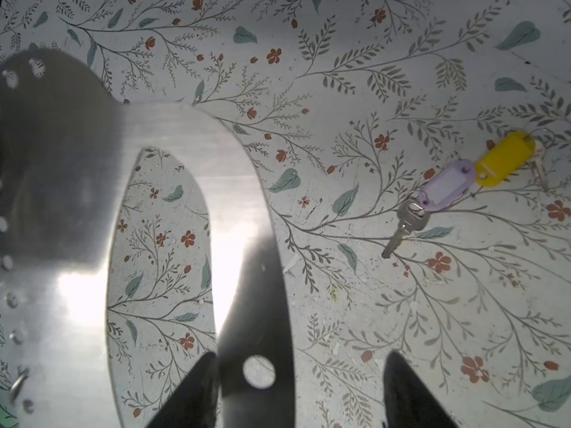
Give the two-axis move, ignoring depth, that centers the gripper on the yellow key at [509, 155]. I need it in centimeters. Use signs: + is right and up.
15.6, 0.8

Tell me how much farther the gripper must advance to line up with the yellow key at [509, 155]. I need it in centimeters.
16.4

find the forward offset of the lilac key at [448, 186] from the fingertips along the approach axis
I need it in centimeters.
16.5

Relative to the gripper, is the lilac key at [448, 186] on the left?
Nope

